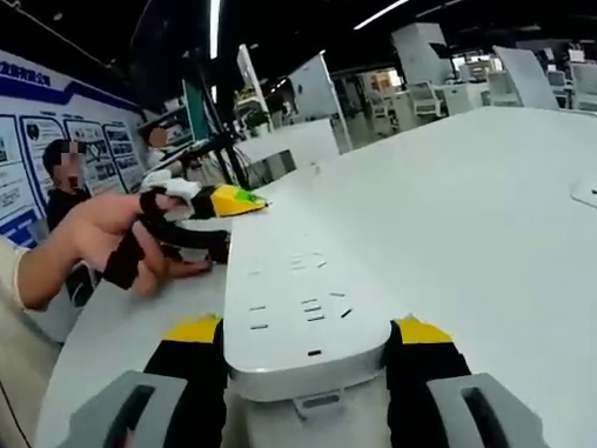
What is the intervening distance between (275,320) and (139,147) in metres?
4.904

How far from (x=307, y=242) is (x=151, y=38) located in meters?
1.137

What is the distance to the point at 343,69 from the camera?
497.7 cm

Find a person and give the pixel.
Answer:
(66, 188)

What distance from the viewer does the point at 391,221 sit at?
22.6 centimetres

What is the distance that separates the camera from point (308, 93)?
2363 millimetres

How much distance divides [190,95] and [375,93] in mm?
5646

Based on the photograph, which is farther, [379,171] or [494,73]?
[494,73]

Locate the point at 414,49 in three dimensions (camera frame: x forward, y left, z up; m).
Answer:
(4.584, -2.894, 4.349)

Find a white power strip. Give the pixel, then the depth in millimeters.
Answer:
(303,307), 103 millimeters

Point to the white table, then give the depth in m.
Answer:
[497, 220], 0.162 m

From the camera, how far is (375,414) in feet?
0.263

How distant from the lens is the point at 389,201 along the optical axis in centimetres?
26.3

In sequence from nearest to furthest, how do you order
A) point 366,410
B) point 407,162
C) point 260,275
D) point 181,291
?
point 366,410 < point 260,275 < point 181,291 < point 407,162

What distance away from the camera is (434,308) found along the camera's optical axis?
0.408ft

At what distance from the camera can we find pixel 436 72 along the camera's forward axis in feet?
14.883

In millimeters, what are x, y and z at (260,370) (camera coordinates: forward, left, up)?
(74, 13, -51)

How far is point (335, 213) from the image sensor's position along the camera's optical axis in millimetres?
284

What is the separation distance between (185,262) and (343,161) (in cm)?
35.1

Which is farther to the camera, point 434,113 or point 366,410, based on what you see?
point 434,113
